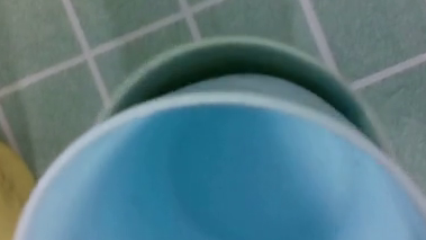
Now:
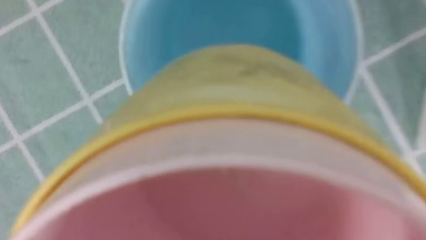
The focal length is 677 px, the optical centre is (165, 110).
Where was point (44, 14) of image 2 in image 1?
[1, 100]
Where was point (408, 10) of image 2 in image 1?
out of view
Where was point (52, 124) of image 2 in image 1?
out of view
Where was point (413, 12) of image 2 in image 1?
out of view
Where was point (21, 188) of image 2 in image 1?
out of view
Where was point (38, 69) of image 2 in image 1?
out of view
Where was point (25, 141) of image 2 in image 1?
out of view
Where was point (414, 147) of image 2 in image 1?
out of view
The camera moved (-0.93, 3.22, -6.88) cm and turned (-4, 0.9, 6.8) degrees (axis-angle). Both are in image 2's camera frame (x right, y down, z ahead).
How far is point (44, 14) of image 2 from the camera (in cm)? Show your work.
Same point in image 1: (1, 100)
Lens distortion: small
With the camera's turn undone = (1, 100) rotated by (4, -0.9, -6.8) degrees = (-14, 73)
Disparity in y = 73 - 14 = 59 px
Pixels from centre = 73 - 110 = -37 px
Depth = (focal length * move down - pixels from centre * move ahead) / disparity = (677 * 3.22 - (-37) * (-6.88)) / 59 = (2179.94 - 254.56) / 59 = 1925.38 / 59 = 32.6 cm
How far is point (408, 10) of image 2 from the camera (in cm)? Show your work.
Same point in image 1: out of view, so can't triangulate
Depth by eye ≈ 31.9 cm
